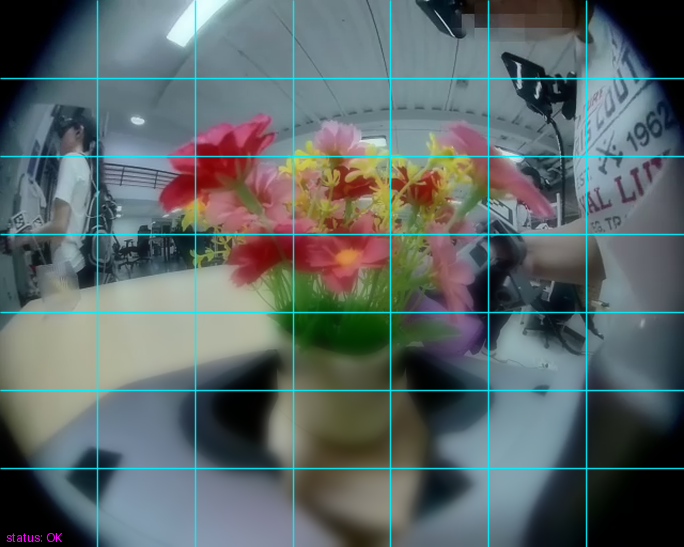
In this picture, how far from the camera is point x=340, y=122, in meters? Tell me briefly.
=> Around 2.0 m.
